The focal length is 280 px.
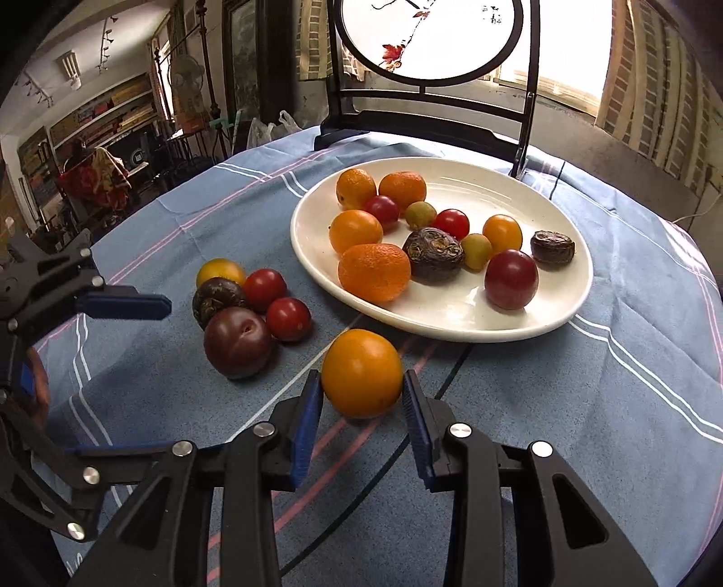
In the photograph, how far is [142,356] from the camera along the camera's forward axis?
0.162m

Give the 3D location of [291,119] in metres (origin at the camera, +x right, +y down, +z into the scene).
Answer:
(-0.334, -0.869, 1.043)

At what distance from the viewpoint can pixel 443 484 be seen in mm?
65

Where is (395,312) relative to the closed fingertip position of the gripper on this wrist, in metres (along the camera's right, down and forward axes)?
(0.019, -0.033, 0.044)

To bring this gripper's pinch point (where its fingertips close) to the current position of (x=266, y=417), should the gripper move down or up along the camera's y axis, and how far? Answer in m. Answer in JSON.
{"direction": "down", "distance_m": 0.025}

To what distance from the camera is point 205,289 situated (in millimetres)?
159

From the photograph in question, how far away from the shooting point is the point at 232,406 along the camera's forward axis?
0.144 meters

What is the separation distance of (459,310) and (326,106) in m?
1.226

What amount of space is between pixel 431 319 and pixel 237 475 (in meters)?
0.141

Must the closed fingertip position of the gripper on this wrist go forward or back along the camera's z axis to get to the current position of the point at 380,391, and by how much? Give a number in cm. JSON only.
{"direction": "back", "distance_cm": 2.2}

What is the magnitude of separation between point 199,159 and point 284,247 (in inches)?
122.31

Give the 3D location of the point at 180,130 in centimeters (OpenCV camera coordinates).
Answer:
(-203.6, -197.1, 211.9)

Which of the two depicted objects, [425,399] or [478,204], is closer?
[425,399]

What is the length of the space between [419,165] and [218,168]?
0.353 m

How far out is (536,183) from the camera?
13.47 inches

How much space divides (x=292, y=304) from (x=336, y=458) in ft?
0.303

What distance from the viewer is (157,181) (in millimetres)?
2449

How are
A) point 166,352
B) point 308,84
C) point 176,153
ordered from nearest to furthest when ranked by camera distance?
point 166,352 < point 308,84 < point 176,153

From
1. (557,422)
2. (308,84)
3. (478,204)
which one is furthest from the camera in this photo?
(308,84)

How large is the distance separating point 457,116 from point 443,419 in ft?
3.908

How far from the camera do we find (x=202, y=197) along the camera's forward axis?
0.336m

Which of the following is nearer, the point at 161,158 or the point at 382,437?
the point at 382,437

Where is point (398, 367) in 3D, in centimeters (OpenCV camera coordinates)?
(1.5, 2.6, 11.5)

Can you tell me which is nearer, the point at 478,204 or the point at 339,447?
the point at 339,447

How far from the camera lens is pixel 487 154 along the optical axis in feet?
1.136

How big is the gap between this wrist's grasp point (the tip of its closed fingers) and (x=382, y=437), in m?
0.032

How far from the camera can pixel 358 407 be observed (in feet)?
0.356
